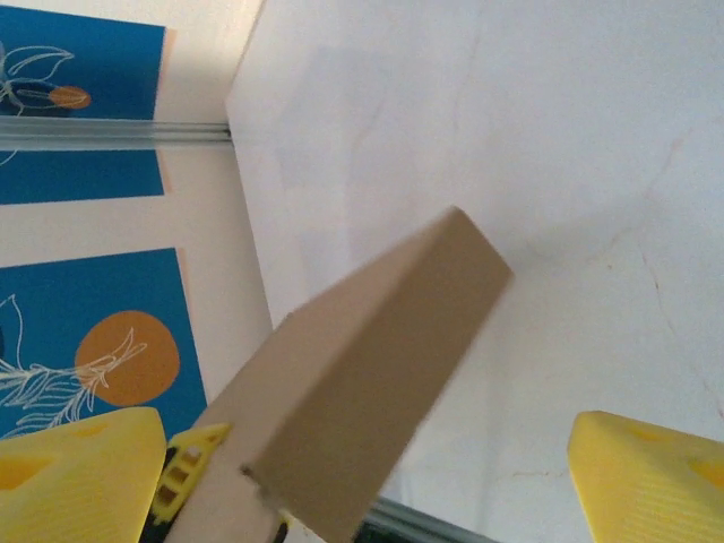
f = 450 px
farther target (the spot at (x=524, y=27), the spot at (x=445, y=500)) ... The spot at (x=445, y=500)
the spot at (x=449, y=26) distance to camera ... 35 cm
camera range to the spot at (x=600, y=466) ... 8 cm
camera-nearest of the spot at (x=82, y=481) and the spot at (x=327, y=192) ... The spot at (x=82, y=481)
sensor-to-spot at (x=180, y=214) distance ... 87 cm
